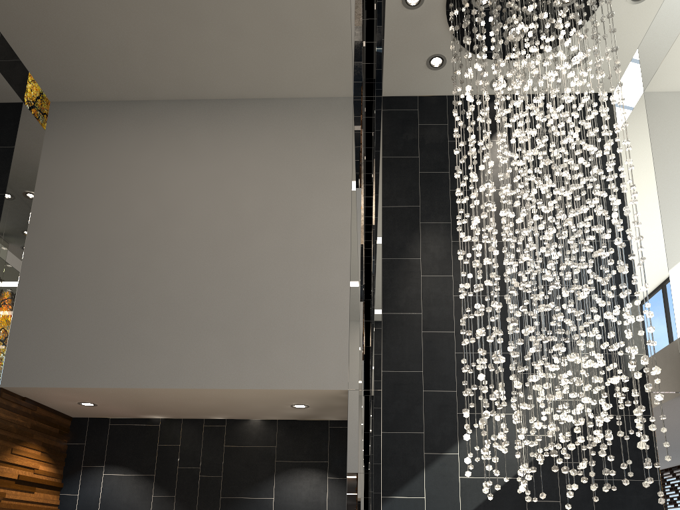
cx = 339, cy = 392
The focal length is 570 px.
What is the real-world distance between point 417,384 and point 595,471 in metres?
1.67

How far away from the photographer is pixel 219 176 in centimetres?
574

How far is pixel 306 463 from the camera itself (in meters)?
6.26

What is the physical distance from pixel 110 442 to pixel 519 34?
19.0 ft

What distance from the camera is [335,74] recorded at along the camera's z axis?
564cm

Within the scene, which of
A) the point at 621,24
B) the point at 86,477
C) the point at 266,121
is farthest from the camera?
the point at 86,477

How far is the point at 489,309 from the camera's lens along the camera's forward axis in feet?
12.8

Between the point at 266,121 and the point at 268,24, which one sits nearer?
the point at 268,24

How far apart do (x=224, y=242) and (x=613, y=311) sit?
3576 mm

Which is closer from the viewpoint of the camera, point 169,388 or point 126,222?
point 169,388

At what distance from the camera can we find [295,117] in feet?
19.3

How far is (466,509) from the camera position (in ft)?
15.8

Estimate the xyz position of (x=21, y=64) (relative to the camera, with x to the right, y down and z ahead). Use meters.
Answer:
(-3.11, -3.21, 5.59)

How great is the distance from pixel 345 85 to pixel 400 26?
84cm

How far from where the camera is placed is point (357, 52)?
538cm

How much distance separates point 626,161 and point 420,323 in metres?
2.02

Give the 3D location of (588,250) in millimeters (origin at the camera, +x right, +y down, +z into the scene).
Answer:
(1643, -940, 3792)

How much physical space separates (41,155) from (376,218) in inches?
139

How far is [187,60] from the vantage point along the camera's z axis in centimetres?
552

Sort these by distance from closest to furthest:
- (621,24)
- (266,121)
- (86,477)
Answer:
1. (621,24)
2. (266,121)
3. (86,477)

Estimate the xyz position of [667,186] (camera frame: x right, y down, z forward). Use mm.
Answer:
(3144, -1973, 5493)

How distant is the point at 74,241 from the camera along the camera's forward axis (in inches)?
222

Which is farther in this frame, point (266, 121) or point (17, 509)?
point (266, 121)
